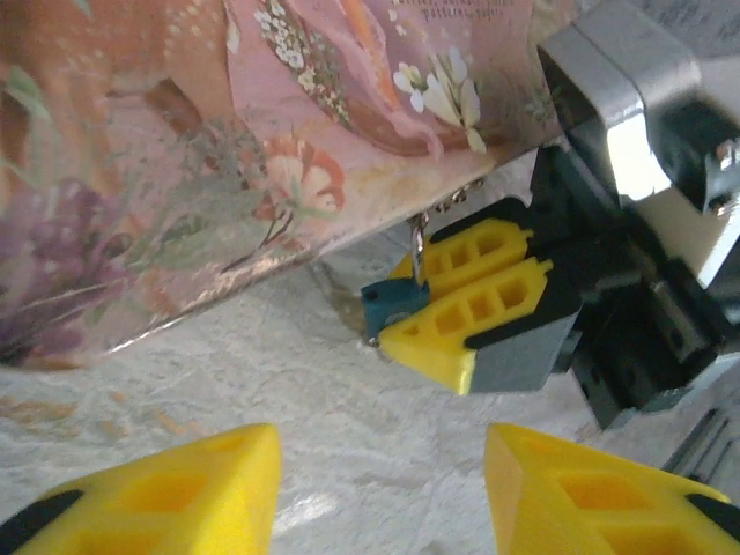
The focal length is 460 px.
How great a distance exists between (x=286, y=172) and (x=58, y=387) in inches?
3.78

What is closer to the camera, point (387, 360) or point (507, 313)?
point (507, 313)

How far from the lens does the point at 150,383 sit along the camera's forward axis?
0.145 metres

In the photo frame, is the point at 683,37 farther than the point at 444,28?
No

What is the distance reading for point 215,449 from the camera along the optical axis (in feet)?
0.256

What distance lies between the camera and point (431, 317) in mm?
163

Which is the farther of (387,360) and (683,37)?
(387,360)

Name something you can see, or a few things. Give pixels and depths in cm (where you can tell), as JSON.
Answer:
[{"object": "pink box", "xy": [174, 150]}, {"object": "padlock", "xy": [390, 305], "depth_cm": 16.2}]

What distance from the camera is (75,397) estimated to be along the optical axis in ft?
0.428

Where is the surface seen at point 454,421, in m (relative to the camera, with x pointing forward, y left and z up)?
(0.244, -0.043, -0.077)

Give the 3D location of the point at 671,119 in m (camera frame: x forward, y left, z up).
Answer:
(0.102, -0.067, 0.036)

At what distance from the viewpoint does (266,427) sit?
0.285 feet

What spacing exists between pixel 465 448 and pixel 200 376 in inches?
6.08

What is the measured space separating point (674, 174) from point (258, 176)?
4.01 inches

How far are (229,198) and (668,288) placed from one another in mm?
135

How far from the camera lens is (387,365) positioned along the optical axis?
217 mm

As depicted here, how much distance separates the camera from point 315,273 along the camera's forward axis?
195 millimetres

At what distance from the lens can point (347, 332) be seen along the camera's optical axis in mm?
202
